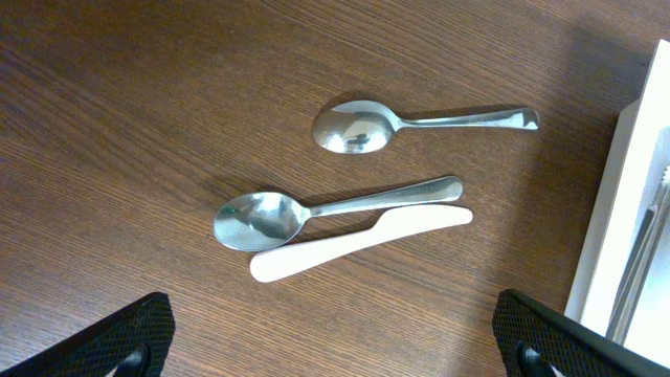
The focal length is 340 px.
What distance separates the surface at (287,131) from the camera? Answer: 26.9 cm
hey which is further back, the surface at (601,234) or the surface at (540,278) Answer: the surface at (540,278)
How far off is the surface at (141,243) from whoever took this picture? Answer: 24.9 cm
